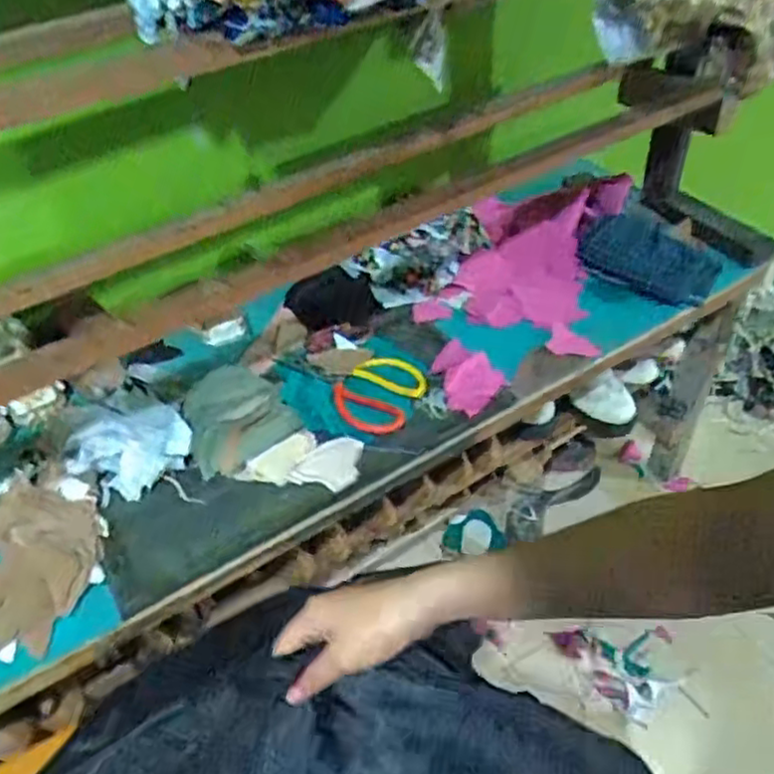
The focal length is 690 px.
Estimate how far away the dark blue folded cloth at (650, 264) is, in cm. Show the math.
Opposite edges: (588, 228), (712, 288)
Physical size ≈ 21.3 cm
Apparent size = √((712 − 588)² + (288 − 228)²) = 138 px
Distance = focal length × physical size / apparent size = 690 × 21.3 / 138 = 106.5 cm
